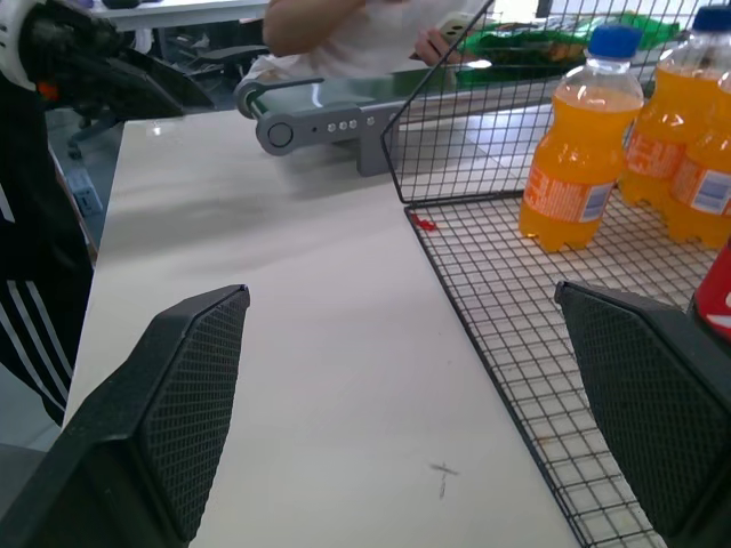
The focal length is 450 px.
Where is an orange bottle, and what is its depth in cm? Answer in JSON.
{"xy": [570, 160], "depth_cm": 31.2}
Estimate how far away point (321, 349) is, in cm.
28.1
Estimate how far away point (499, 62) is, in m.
0.511
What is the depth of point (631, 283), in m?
0.334
